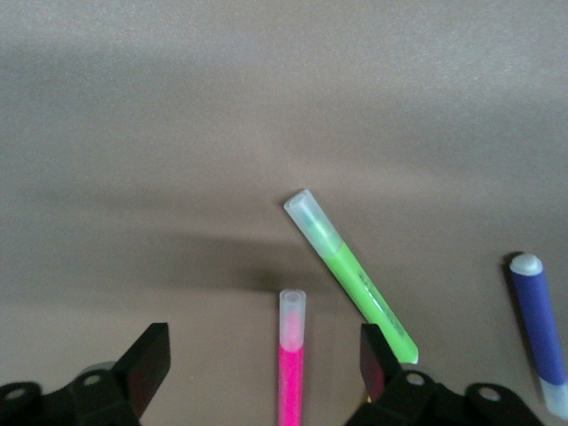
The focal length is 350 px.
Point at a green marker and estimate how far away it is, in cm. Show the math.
Position in the image: (351, 275)
Edges: (342, 288), (365, 272)
Apparent size = sqrt((365 - 342)**2 + (288 - 272)**2) = 28 px
Real size ~ 1.6 cm
Distance = focal length * real size / apparent size = 350 * 1.6 / 28 = 20.0 cm
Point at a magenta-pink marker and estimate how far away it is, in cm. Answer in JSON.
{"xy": [292, 366], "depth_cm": 22.3}
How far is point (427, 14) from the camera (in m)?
0.154
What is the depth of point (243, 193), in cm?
18.8
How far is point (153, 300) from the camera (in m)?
0.215
